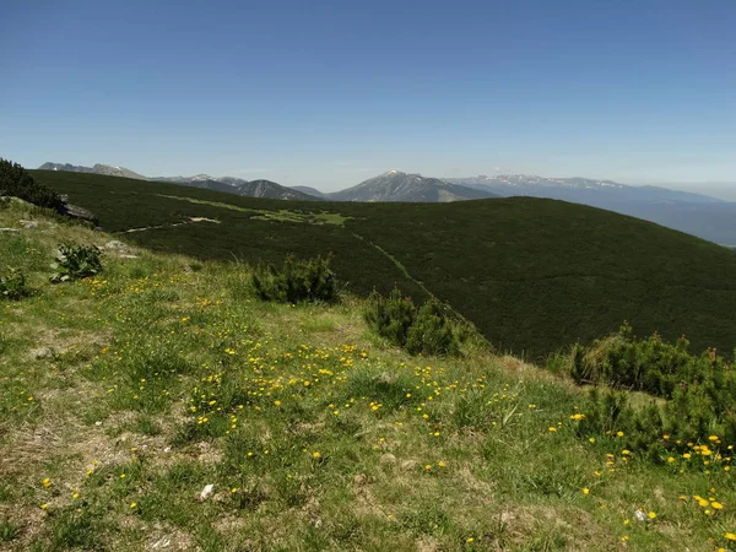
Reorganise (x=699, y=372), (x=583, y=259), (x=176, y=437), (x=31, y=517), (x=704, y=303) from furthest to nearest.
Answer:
(x=583, y=259) → (x=704, y=303) → (x=699, y=372) → (x=176, y=437) → (x=31, y=517)

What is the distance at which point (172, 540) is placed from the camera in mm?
4477

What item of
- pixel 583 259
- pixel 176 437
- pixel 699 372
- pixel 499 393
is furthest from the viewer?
pixel 583 259

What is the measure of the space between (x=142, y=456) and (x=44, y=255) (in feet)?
49.2

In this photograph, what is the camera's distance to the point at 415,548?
14.0 ft

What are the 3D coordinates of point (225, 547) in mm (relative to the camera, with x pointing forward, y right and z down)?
(4316, -1448, 2754)

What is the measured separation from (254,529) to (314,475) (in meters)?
1.03

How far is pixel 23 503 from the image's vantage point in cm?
485

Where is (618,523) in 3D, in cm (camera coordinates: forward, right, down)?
(457, 269, 265)

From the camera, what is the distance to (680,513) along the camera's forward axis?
15.4ft

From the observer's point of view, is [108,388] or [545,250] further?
[545,250]

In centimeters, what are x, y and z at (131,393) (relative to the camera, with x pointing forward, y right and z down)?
(738, -409, 203)

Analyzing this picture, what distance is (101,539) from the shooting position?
446 centimetres

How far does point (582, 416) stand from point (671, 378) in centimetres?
429

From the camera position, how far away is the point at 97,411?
6.86m

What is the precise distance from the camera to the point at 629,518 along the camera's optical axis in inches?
183

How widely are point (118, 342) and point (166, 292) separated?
3900 mm

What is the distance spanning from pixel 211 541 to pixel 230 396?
3025 mm

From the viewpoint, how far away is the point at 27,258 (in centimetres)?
1614

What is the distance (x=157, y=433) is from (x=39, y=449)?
1453 millimetres

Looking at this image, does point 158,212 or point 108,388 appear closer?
point 108,388

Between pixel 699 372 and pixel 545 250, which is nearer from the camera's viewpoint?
pixel 699 372

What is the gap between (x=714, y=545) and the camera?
420 centimetres
